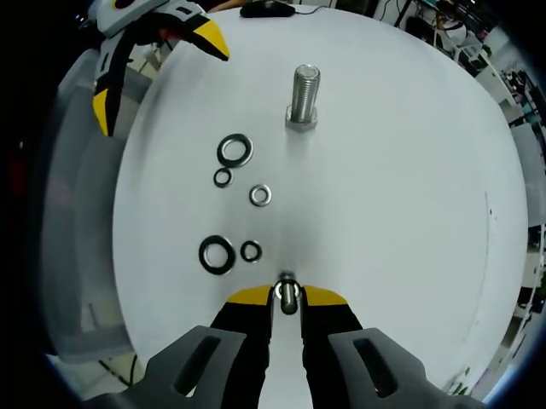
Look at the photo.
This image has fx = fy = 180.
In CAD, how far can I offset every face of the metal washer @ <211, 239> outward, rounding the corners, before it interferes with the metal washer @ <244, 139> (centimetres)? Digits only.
6.2
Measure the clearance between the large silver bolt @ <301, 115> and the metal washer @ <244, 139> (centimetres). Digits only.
3.6
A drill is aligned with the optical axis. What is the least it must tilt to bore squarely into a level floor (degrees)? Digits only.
9
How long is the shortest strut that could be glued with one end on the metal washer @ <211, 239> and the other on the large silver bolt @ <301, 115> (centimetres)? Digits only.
11.6
